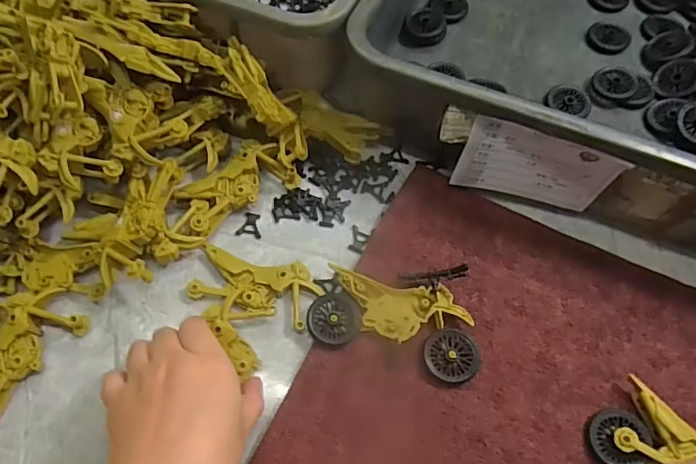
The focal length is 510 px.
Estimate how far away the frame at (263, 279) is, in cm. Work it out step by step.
Edge pixels: (186, 288), (300, 311)
Real size ≈ 8.8 cm
Size in the image = √((300 − 186)² + (311 − 288)²) = 116 px
Depth = focal length × real size ÷ size in the image = 510 × 8.8 ÷ 116 = 38.7 cm
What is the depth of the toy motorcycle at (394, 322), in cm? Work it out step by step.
Edge pixels: (305, 324), (474, 324)
Real size ≈ 12.1 cm
Size in the image = 474 − 305 = 169 px
Depth = focal length × real size ÷ size in the image = 510 × 12.1 ÷ 169 = 36.5 cm
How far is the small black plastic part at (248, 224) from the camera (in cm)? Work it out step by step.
Edge pixels: (234, 233), (260, 233)
Real size ≈ 2.1 cm
Size in the image = 260 − 234 = 26 px
Depth = focal length × real size ÷ size in the image = 510 × 2.1 ÷ 26 = 41.2 cm
